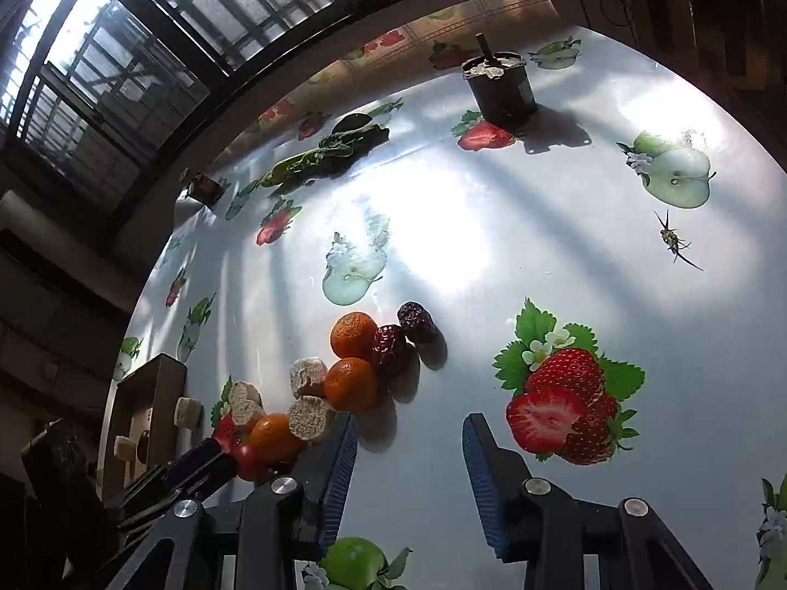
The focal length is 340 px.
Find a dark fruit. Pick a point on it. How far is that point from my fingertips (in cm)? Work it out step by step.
Where the fingertips would meet: pixel (409, 426), depth ≈ 12.9 cm
Dark fruit: pixel (416, 322), depth ≈ 19.6 cm
Ahead = object depth - fingertip depth = 19.6 - 12.9 = 6.7 cm
Right of the fingertips ≈ 0.5 cm
Down from the fingertips ≈ -4.3 cm
Straight-line distance = √(ahead² + right² + down²) = √(6.7² + 0.5² + (-4.3)²) = 8.0 cm
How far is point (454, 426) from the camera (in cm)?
17.7
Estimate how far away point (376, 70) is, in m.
0.439
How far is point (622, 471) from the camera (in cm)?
12.6
